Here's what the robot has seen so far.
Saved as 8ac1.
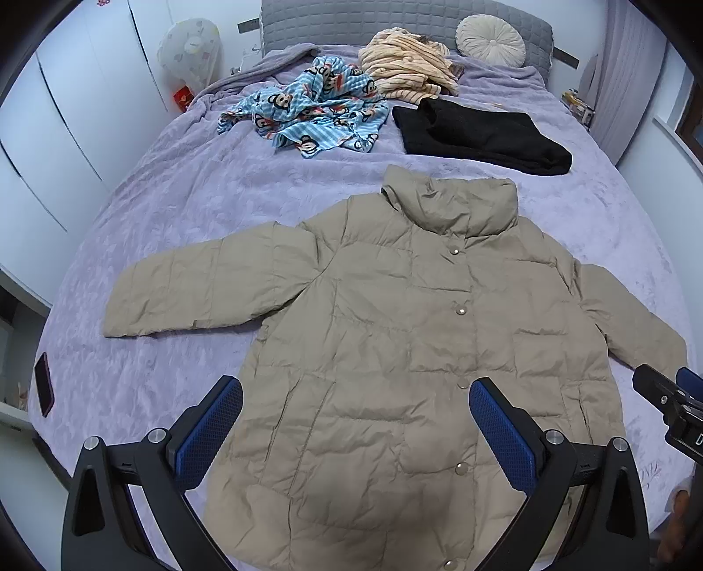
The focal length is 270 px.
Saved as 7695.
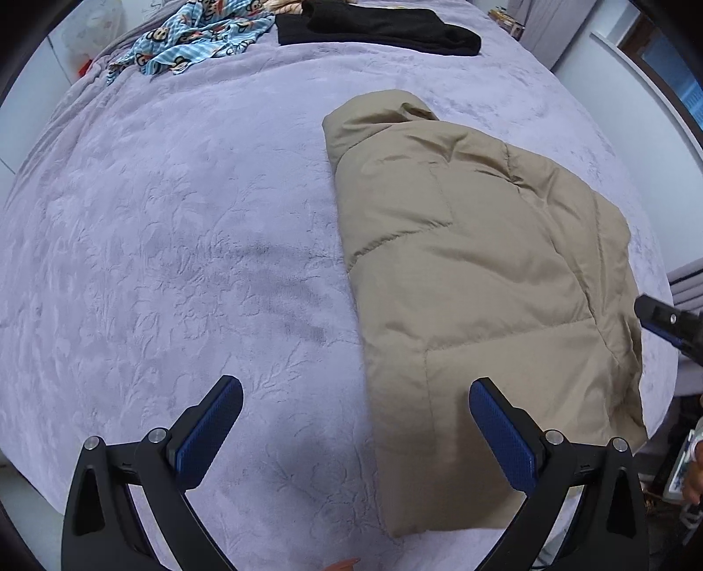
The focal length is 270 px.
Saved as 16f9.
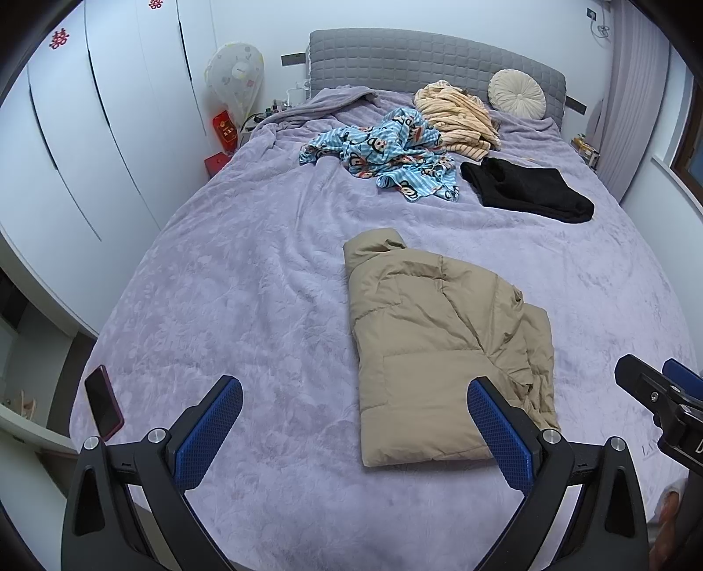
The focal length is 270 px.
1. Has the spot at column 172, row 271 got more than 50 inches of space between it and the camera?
nope
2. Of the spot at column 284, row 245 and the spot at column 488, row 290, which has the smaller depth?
The spot at column 488, row 290, I think.
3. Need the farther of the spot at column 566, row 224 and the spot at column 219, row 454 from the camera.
The spot at column 566, row 224 is the more distant one.
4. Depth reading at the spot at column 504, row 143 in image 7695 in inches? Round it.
7 inches from the camera.
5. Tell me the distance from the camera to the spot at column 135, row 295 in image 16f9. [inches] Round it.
That's 19 inches.
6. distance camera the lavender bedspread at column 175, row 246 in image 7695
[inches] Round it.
Its depth is about 10 inches.
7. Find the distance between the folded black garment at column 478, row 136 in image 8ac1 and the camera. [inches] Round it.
The folded black garment at column 478, row 136 in image 8ac1 sits about 20 inches away.
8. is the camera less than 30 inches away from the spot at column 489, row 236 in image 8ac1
yep
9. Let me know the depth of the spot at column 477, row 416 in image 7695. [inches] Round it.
4 inches, roughly.
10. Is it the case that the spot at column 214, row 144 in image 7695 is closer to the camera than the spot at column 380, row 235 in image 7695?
nope
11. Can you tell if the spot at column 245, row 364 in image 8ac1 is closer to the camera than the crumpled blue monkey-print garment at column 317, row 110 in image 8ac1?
yep
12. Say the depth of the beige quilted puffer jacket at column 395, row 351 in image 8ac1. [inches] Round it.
It's roughly 13 inches from the lens.
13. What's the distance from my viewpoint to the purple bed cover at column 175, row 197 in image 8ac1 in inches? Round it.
Approximately 19 inches.
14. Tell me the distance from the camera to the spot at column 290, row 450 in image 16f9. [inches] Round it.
It's about 13 inches away.
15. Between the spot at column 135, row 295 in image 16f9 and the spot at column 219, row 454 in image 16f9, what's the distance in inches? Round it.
I'd say 17 inches.
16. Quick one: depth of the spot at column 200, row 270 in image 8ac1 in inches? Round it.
The depth is 15 inches.
